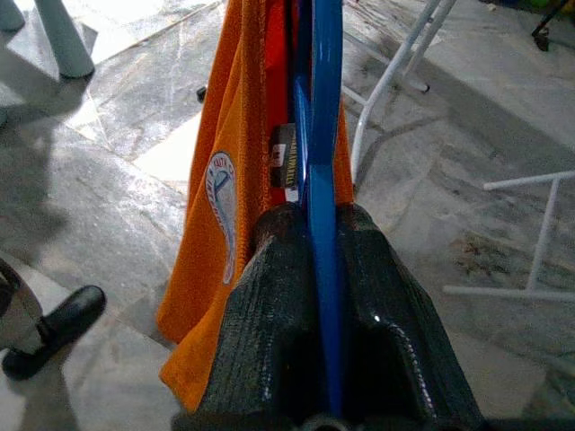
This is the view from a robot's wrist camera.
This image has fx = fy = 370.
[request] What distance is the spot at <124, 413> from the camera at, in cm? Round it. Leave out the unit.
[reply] 65
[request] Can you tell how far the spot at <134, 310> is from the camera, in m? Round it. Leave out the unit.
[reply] 0.73
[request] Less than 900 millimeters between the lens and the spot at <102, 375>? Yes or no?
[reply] Yes
